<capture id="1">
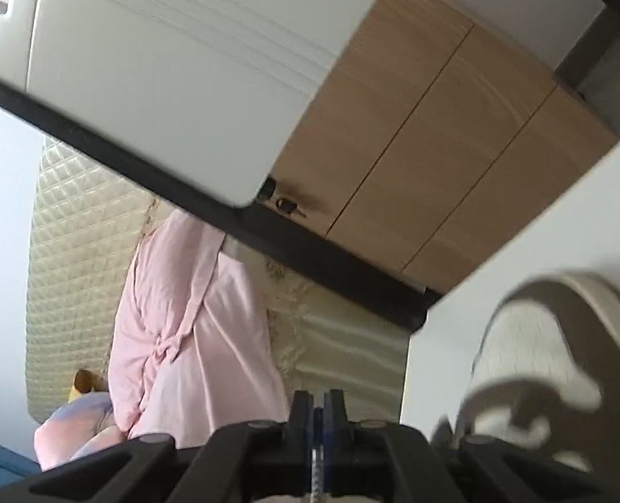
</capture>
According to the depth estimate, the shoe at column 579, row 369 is 0.17 m from the camera.
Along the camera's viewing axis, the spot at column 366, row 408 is 0.72 m out.
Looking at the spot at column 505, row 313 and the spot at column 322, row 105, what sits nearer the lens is the spot at column 505, row 313.
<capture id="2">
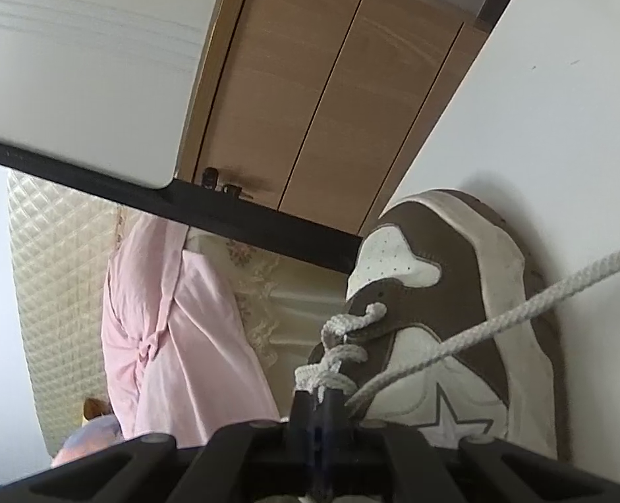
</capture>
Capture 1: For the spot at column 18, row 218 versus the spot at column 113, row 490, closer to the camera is the spot at column 113, row 490.
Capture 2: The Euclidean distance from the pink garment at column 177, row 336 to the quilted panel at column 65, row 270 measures 0.71 m.
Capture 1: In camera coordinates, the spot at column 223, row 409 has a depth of 0.61 m.
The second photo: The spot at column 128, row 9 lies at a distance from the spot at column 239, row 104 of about 0.37 m.
